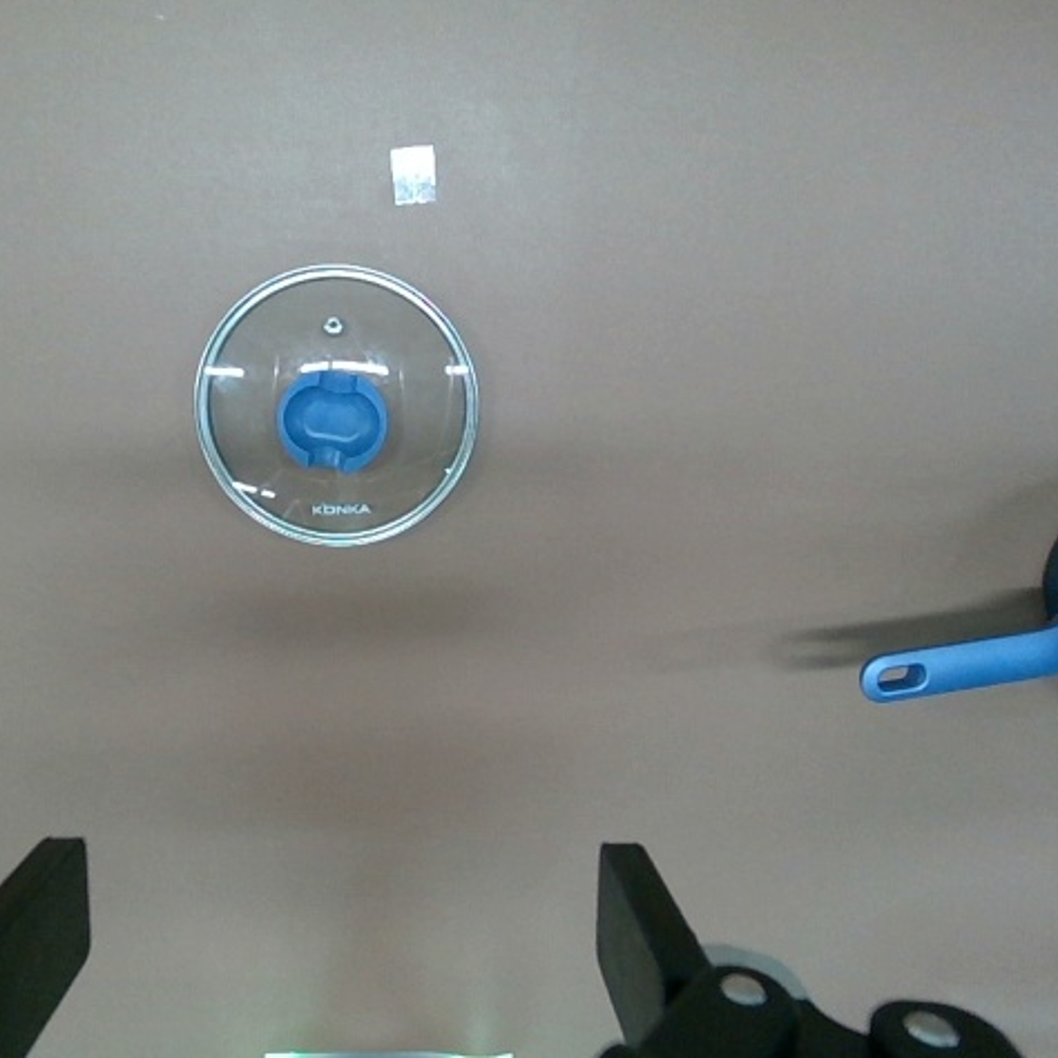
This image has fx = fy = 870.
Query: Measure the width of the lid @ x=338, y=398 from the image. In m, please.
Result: 0.168 m
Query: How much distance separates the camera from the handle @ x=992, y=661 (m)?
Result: 0.481 m
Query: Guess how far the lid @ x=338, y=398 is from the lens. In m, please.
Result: 0.467 m
